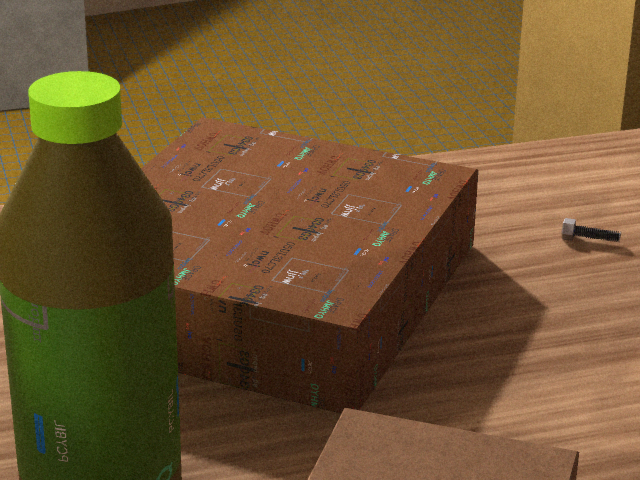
Comparing the box near (305, 257) and the bottle near (88, 296), the more distant object is the box.
Seen from the camera, the bolt near (587, 232) lies at a depth of 0.76 m.
Along the camera's viewing axis, the surface at (418, 443) is 0.56 m out.
